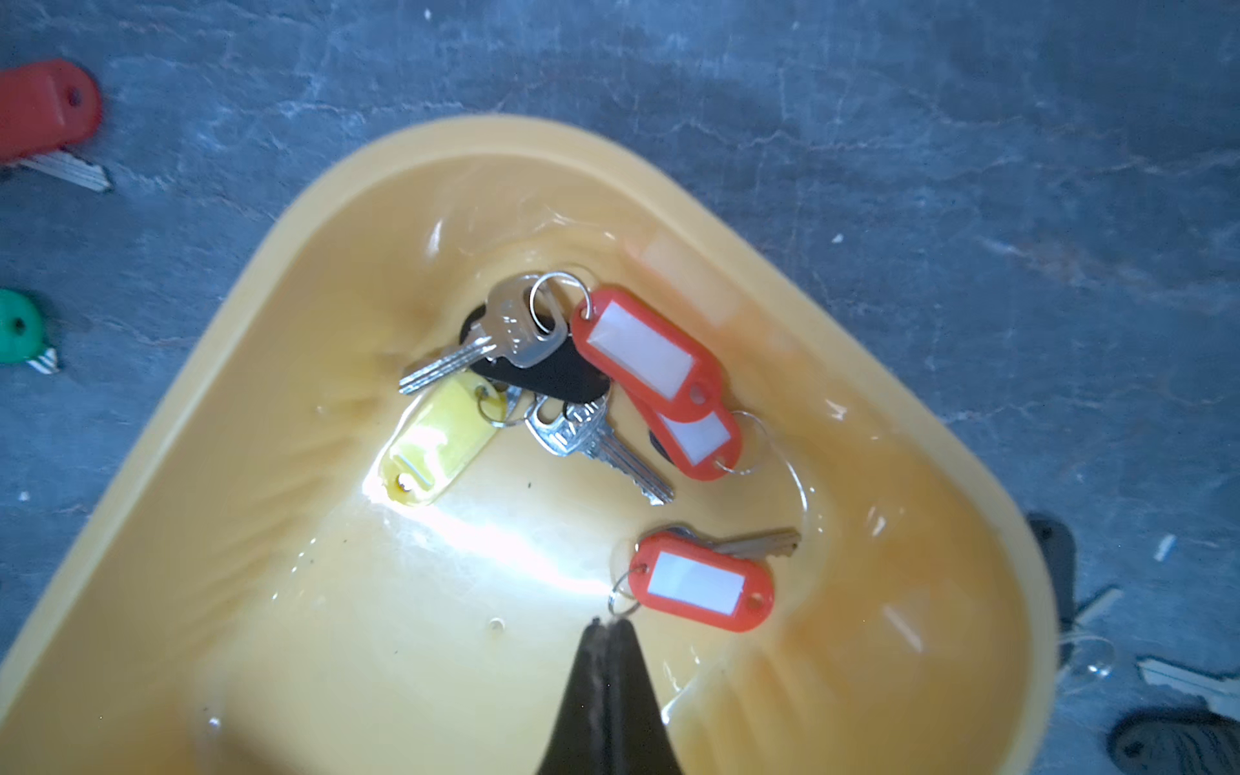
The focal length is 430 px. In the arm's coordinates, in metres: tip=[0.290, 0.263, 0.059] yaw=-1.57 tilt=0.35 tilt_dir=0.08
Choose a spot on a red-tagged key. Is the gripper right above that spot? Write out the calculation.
Red-tagged key: at (691, 582)
Where the gripper would land: (614, 532)
Offset right in the image: about 0.025 m
Offset up in the image: about -0.013 m
Image right, in the arm's axes = (cos(yaw), sin(yaw)) = (cos(-1.57), sin(-1.57)) = (0.001, -1.000)
Image up, in the arm's axes = (-sin(yaw), cos(yaw)) = (1.000, 0.001)
Move = offset right * image right + offset up * image up = 0.025 * (0.001, -1.000) + (-0.013) * (1.000, 0.001) = (-0.013, -0.025) m
New position = tip + move = (0.290, 0.263) + (-0.013, -0.025) = (0.277, 0.238) m
Distance to move = sqrt((-0.013)^2 + (-0.025)^2) = 0.028 m
Lined up (within 0.02 m)? 0.028 >= 0.02, so no
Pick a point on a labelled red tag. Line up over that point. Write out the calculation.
Labelled red tag: at (699, 442)
Where the gripper would land: (614, 532)
Offset right in the image: about 0.026 m
Offset up in the image: about 0.031 m
Image right, in the arm's axes = (cos(yaw), sin(yaw)) = (cos(-1.57), sin(-1.57)) = (0.001, -1.000)
Image up, in the arm's axes = (-sin(yaw), cos(yaw)) = (1.000, 0.001)
Move = offset right * image right + offset up * image up = 0.026 * (0.001, -1.000) + 0.031 * (1.000, 0.001) = (0.031, -0.026) m
New position = tip + move = (0.290, 0.263) + (0.031, -0.026) = (0.321, 0.237) m
Distance to move = sqrt(0.031^2 + (-0.026)^2) = 0.040 m
Lined up to begin with (within 0.02 m)? 0.040 >= 0.02, so no
